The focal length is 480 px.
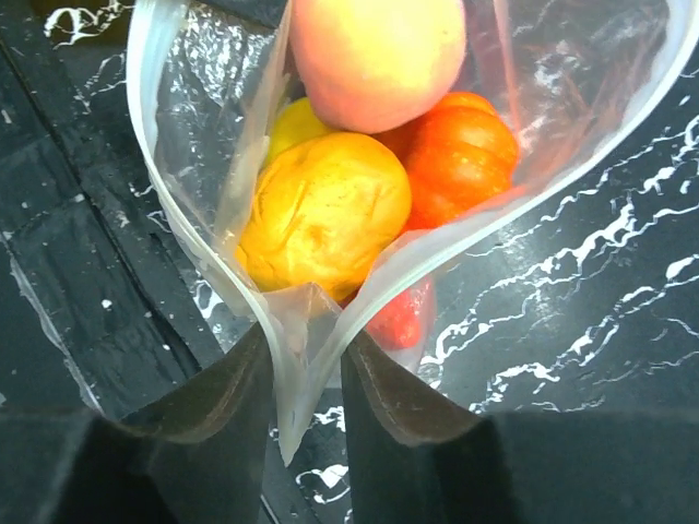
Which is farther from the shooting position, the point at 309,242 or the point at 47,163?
the point at 47,163

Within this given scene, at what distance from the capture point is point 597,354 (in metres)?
0.378

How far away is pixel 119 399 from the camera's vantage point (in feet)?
1.051

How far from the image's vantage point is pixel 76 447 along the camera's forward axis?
0.032 metres

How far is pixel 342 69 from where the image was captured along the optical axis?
0.172 meters

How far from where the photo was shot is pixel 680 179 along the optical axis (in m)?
0.395

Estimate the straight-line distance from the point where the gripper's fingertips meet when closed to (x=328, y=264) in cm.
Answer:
2.9

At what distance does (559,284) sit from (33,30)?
431mm

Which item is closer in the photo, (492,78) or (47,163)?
(47,163)

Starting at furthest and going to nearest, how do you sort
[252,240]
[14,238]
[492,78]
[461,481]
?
[492,78], [14,238], [252,240], [461,481]

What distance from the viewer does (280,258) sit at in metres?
0.165

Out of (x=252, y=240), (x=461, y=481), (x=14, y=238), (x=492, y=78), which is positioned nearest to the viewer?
(x=461, y=481)

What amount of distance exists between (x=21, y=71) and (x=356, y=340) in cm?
34.1

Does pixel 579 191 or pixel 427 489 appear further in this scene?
pixel 579 191

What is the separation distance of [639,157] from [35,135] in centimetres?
45.7

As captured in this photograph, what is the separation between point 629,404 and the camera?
0.381m

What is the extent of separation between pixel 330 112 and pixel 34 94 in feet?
0.857

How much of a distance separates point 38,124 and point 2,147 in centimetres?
2.9

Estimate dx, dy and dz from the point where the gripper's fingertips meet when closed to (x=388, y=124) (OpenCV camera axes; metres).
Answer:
(0.029, -0.075, 0.041)

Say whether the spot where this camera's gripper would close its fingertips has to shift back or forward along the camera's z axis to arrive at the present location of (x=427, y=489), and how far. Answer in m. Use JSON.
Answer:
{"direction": "back", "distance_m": 0.096}

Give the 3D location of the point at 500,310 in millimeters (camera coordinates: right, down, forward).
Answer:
(113, 37, 367)

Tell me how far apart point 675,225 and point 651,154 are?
59mm

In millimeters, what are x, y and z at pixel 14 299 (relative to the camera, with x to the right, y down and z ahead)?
(-233, 26, 309)

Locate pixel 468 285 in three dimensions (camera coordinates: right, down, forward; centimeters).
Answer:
(8.8, 1.8, 36.4)

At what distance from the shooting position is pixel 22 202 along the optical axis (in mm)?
314

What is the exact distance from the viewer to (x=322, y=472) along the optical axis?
341mm

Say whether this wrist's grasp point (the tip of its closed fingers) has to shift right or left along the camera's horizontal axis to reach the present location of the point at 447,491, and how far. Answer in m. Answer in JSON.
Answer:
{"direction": "right", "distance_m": 0.024}
